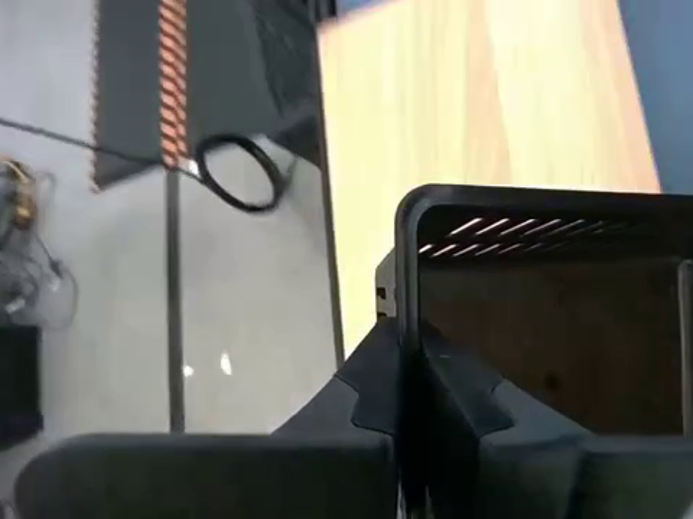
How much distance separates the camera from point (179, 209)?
1685 mm

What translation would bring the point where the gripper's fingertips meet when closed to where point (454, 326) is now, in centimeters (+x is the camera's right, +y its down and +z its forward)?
(2.5, 0.4, 5.8)

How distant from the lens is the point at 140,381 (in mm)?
1660

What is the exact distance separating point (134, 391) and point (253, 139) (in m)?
0.98

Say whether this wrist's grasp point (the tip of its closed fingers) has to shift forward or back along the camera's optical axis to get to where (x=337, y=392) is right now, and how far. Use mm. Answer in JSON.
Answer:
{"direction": "back", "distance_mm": 39}

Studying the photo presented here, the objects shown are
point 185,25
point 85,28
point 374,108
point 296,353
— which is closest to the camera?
point 374,108

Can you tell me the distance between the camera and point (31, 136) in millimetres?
2227

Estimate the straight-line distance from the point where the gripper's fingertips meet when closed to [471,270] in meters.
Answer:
0.07

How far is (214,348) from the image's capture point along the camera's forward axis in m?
1.52

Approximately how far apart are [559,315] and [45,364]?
2.24m

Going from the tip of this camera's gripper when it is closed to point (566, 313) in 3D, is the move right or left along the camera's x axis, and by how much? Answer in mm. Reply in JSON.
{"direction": "right", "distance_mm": 71}

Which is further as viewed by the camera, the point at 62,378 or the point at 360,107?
the point at 62,378

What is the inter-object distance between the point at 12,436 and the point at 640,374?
87.78 inches

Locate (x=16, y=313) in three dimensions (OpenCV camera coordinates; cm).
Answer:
(-141.2, 23.2, 203.3)

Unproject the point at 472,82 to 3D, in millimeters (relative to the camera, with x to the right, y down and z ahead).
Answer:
(80, -112, 292)

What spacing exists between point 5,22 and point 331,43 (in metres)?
2.92

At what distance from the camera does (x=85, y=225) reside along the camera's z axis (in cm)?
193.4

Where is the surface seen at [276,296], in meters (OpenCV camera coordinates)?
(-0.212, 0.112, 1.434)

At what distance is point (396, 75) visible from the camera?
0.32m

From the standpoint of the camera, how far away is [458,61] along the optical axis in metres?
0.30

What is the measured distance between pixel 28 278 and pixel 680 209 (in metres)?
2.45

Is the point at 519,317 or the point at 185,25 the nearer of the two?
the point at 519,317

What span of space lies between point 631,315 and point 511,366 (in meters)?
0.06

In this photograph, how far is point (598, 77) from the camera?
25.6 centimetres

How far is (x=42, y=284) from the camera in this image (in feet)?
6.64

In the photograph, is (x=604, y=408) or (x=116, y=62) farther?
(x=116, y=62)

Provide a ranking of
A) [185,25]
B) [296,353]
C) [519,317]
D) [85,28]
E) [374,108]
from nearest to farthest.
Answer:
[519,317] → [374,108] → [296,353] → [185,25] → [85,28]
